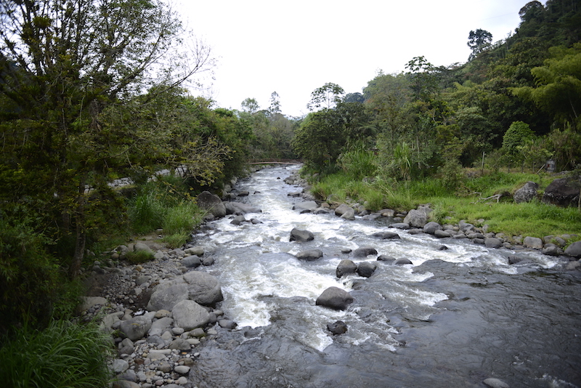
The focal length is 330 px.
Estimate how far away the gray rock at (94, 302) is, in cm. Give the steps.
Edges: (81, 309), (107, 300)
True span ≈ 43.2 cm
Span in the image = √((107 − 81)² + (309 − 300)²) = 28 px
Distance = focal length × true span / span in the image = 330 × 43.2 / 28 = 509.1 cm
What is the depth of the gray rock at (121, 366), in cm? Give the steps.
Edges: (111, 366), (129, 366)
True span ≈ 20.8 cm
Span in the image = 129 − 111 = 18 px
Distance = focal length × true span / span in the image = 330 × 20.8 / 18 = 381.3 cm
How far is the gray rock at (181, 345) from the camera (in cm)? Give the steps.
Edges: (170, 344), (191, 348)
True span ≈ 29.2 cm
Span in the image = √((191 − 170)² + (348 − 344)²) = 21 px
Distance = focal length × true span / span in the image = 330 × 29.2 / 21 = 458.9 cm
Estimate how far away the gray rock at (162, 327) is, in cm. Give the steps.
Edges: (148, 335), (171, 318)
True span ≈ 42.4 cm
Span in the image = √((171 − 148)² + (335 − 318)²) = 29 px
Distance = focal length × true span / span in the image = 330 × 42.4 / 29 = 482.5 cm
